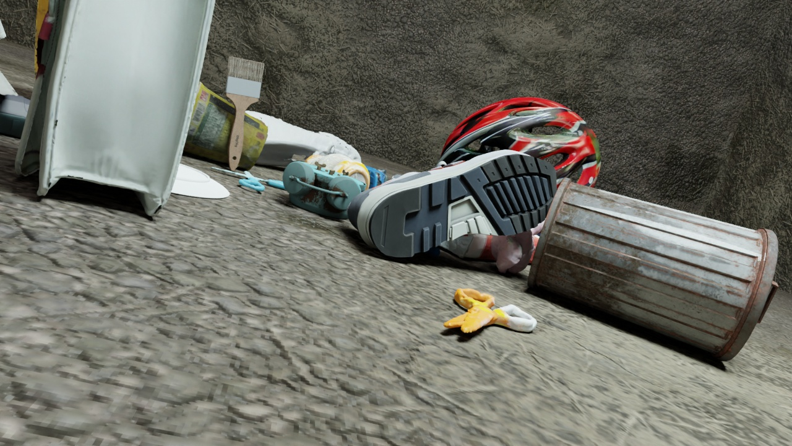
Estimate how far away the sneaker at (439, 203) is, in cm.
60.3
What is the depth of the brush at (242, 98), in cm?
73.5
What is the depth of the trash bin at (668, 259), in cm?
56.5
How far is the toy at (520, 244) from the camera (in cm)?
66.0
